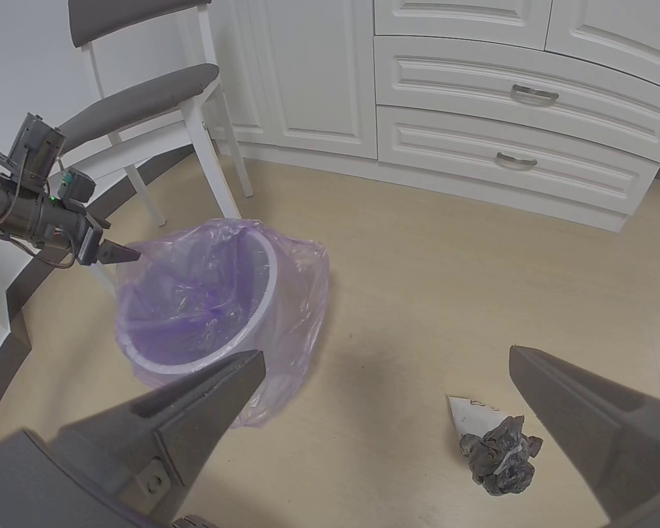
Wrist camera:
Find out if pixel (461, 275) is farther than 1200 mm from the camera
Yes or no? no
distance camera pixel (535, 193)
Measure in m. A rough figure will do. 0.58 m
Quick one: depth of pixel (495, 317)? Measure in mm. 471 mm
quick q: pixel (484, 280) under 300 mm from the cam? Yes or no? no
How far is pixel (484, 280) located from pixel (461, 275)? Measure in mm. 53 mm
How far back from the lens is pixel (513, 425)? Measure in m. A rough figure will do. 0.23 m
